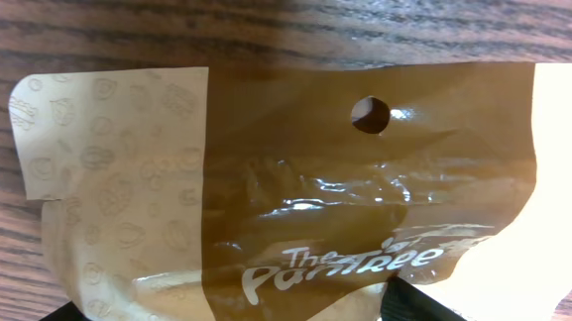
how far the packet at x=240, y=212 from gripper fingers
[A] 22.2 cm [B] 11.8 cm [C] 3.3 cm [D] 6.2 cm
C
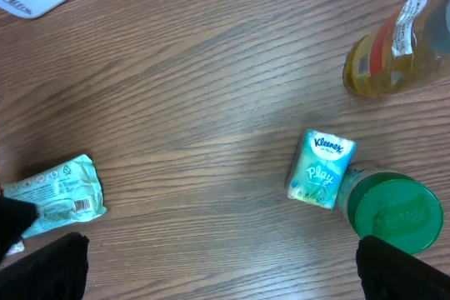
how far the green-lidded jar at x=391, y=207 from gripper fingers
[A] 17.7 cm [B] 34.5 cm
A
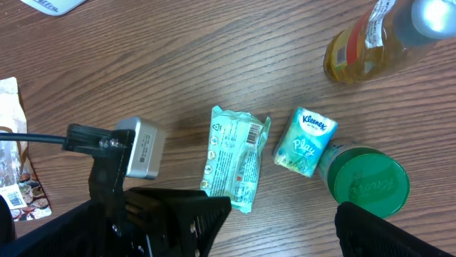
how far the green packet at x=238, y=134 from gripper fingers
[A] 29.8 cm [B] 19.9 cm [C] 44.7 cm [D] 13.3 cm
B
